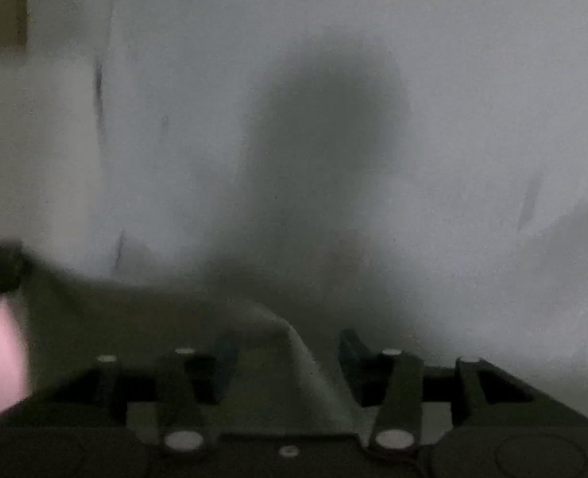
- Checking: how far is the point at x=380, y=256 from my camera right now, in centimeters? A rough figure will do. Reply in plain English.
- In this image, the depth of the point at x=380, y=256 is roughly 51 cm.
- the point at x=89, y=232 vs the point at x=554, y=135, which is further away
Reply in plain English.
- Looking at the point at x=89, y=232 and the point at x=554, y=135, the one further back is the point at x=89, y=232.
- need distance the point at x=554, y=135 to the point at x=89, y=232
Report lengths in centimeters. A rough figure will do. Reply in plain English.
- Measured in 3D, the distance from the point at x=554, y=135 to the point at x=89, y=232 is 104 cm.
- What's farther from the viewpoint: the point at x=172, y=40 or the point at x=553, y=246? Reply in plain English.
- Given the point at x=172, y=40 and the point at x=553, y=246, the farther one from the lens is the point at x=172, y=40.
